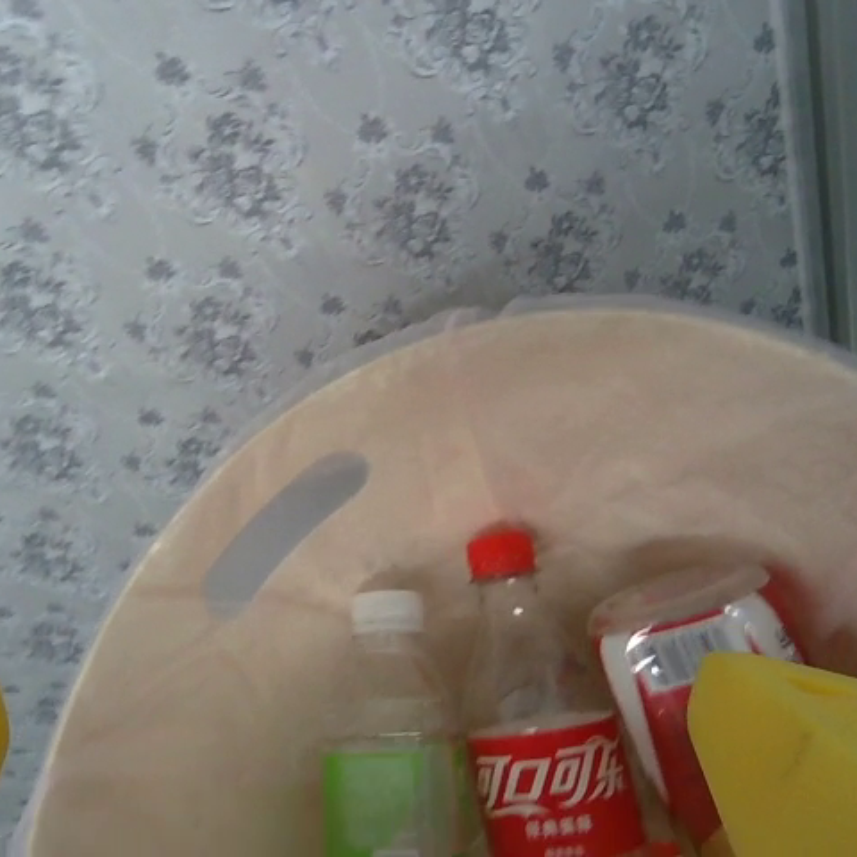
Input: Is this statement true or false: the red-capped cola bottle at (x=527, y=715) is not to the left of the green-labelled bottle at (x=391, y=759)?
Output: true
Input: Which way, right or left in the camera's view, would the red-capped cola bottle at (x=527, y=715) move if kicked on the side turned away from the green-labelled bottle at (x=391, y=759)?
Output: left
